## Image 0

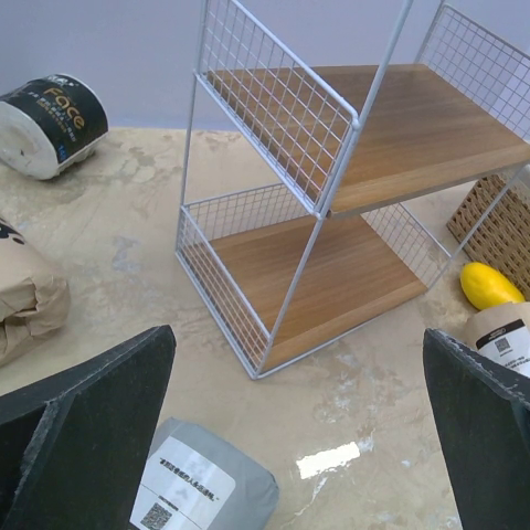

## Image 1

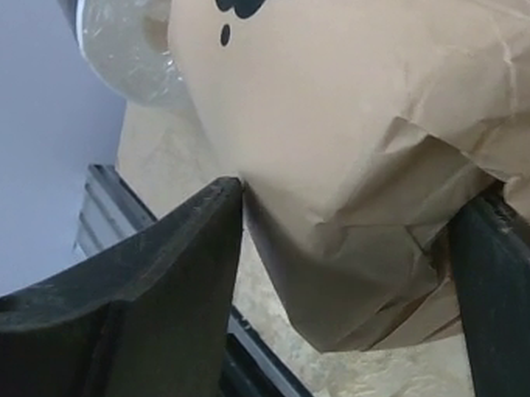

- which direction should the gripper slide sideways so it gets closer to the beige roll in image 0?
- left
